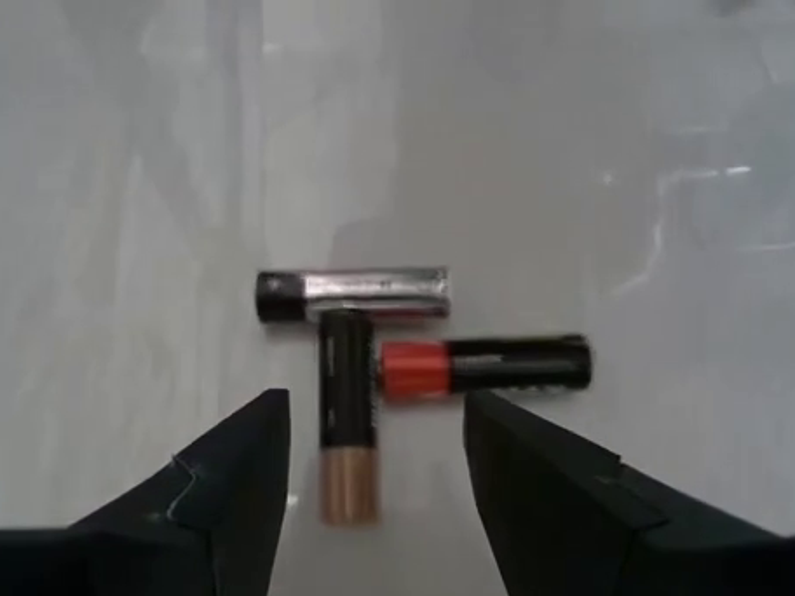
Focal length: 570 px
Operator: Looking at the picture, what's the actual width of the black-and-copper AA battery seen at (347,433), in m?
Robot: Somewhere near 0.012 meters.
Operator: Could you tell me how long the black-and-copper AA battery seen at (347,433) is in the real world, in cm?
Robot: Approximately 4.7 centimeters.
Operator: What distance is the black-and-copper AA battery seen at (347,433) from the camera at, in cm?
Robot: Depth: 12.3 centimeters.
